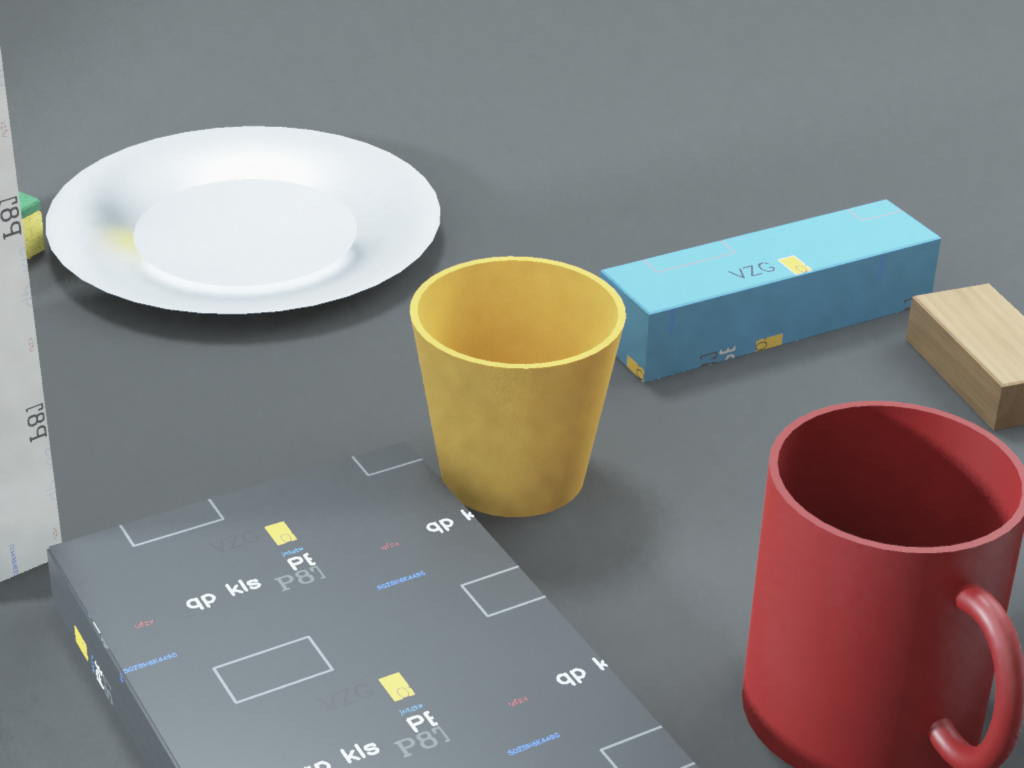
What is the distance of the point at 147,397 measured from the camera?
92.3 cm

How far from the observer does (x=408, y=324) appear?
983mm

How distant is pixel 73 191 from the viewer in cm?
106.1

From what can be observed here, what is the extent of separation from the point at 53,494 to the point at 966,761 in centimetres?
37.1

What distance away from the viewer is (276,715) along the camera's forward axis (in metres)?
0.706

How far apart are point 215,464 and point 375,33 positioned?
47.9 centimetres

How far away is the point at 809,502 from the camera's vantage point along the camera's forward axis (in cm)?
75.2

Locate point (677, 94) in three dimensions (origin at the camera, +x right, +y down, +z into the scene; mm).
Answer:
(101, -176, 1214)

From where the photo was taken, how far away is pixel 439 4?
52.07 inches

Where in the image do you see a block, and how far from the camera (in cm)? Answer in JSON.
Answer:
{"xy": [974, 348], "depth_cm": 92.8}

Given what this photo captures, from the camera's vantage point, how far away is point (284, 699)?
71.3 centimetres

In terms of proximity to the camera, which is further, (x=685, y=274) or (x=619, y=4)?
(x=619, y=4)

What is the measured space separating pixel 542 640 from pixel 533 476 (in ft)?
0.363

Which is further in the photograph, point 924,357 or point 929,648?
point 924,357

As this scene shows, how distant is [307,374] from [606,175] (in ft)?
0.851

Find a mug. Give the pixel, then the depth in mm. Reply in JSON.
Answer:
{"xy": [880, 612], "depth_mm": 677}

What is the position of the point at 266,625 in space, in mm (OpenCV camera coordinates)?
(-92, 90, 747)

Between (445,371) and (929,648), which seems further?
(445,371)

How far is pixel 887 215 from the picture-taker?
1008 millimetres
